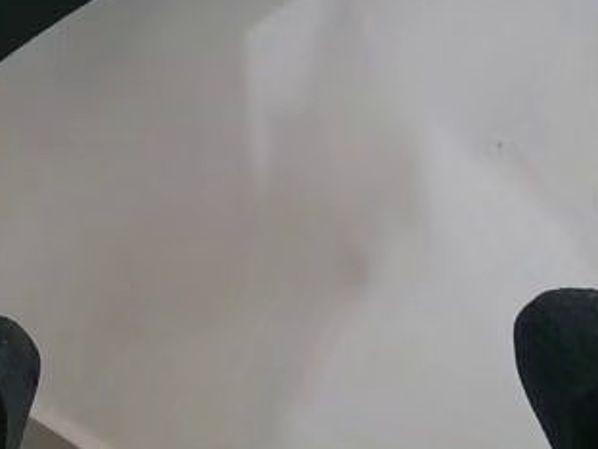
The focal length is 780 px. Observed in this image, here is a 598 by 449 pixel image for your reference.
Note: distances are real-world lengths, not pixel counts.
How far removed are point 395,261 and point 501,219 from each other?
7.7cm

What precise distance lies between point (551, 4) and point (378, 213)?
163 mm

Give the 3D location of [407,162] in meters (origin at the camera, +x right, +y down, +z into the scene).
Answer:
(0.065, -0.037, 0.484)

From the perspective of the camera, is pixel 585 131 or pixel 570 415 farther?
pixel 585 131

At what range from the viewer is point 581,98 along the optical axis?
0.429 metres

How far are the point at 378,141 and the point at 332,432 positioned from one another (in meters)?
0.282

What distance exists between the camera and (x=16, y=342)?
93 mm

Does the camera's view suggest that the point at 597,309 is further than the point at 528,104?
No

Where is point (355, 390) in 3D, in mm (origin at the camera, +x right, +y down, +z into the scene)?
(43, 127, 603)

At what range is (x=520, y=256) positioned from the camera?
489mm

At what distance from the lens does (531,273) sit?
19.37 inches

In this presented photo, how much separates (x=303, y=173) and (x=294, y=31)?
9.5cm

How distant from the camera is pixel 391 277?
0.531m

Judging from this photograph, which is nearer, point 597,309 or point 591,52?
point 597,309

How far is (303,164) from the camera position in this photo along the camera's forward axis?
0.510 meters

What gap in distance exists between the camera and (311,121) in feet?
1.612

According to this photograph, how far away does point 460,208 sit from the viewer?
0.486 metres

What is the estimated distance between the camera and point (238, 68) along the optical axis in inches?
19.21

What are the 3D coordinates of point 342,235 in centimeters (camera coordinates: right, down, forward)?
(2.8, 0.7, 52.8)

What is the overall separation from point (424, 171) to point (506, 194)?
0.162ft

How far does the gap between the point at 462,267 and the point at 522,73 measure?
13.2 cm
